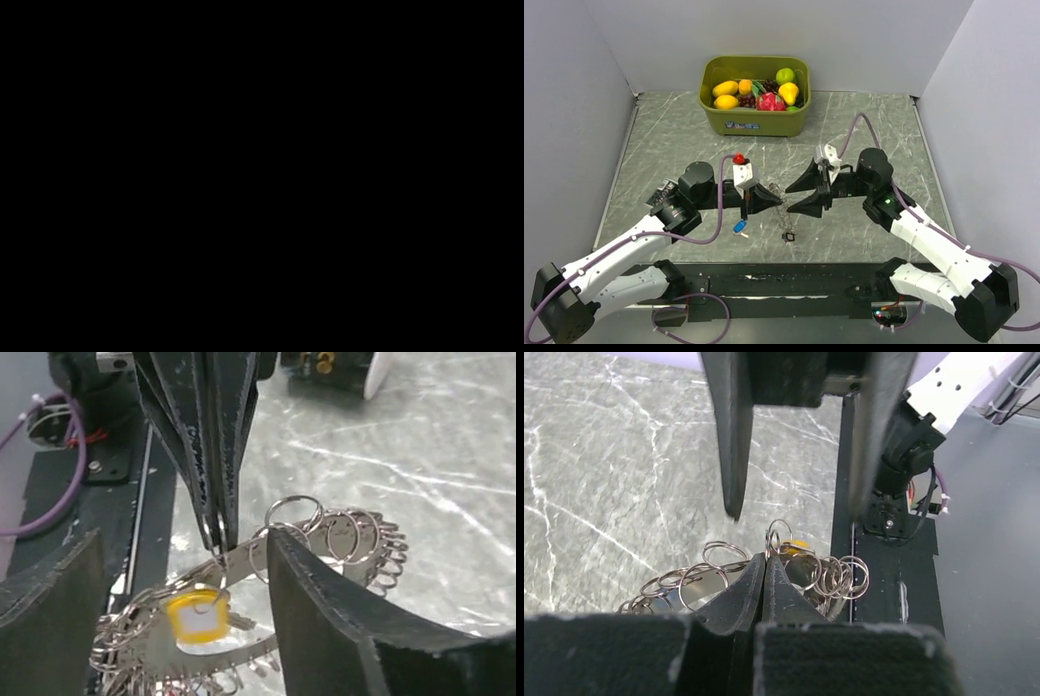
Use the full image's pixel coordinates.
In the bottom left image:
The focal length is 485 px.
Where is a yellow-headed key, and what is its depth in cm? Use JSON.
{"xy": [198, 620], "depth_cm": 18.2}
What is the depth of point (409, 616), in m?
0.081
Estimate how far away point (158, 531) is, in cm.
47.6
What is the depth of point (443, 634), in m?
0.072
